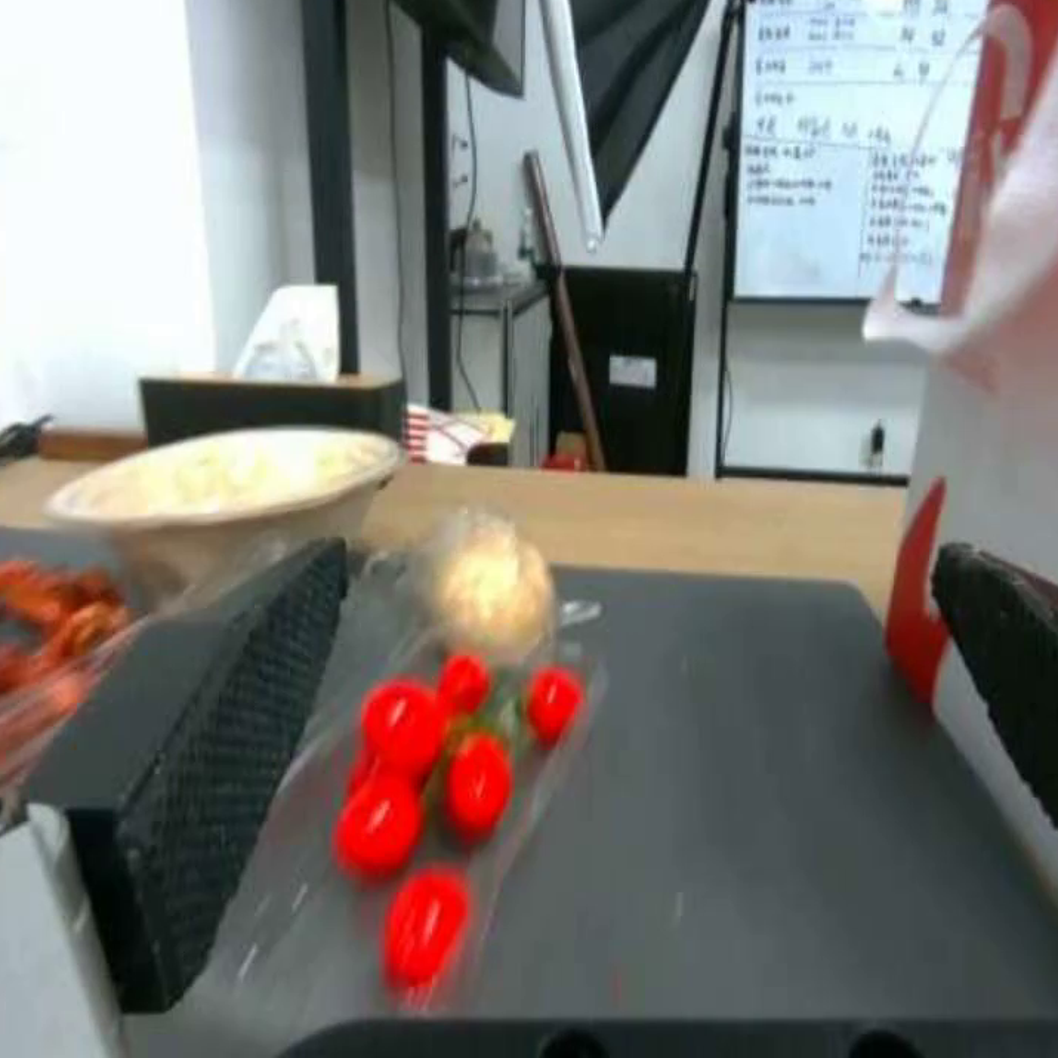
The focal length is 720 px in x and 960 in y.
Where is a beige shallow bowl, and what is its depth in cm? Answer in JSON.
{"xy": [271, 475], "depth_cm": 53.5}
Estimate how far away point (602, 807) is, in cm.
32.0
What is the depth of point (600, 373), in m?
2.72
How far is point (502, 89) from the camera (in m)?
1.44
